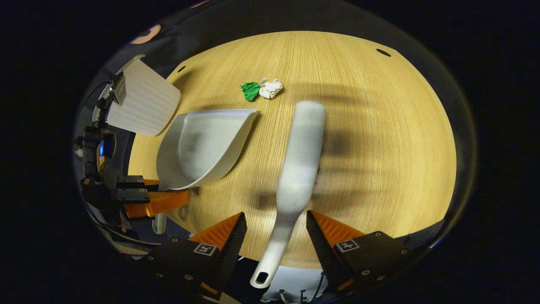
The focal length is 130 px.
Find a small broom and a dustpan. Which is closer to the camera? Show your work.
Small broom: pixel (299, 152), depth ≈ 12.1 cm
Dustpan: pixel (202, 143), depth ≈ 22.0 cm
Comparison: 12.1 < 22.0
Closer to the camera: small broom
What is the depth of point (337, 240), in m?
0.074
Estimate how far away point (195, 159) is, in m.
0.219
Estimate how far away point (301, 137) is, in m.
0.123
